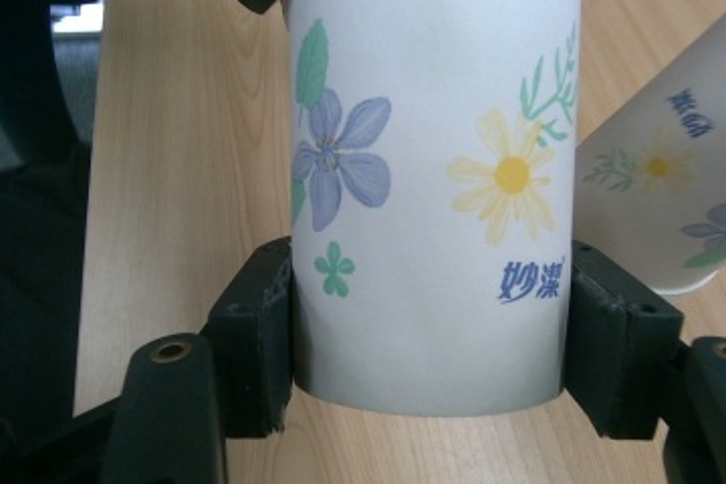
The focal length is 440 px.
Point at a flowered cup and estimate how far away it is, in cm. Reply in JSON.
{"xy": [434, 83], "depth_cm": 6.7}
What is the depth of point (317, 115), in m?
0.07
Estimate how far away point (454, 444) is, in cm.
22.0
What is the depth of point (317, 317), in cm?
7.9
